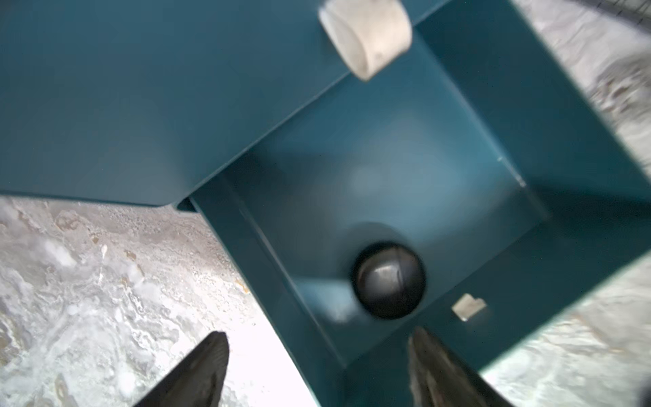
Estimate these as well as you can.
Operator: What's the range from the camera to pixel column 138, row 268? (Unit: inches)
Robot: 7.1 inches.
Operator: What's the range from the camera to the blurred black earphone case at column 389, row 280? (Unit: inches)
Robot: 5.7 inches.
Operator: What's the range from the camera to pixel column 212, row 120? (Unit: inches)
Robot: 2.7 inches.
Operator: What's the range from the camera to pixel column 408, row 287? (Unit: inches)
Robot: 5.6 inches.
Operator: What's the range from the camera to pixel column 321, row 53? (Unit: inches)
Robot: 2.9 inches.
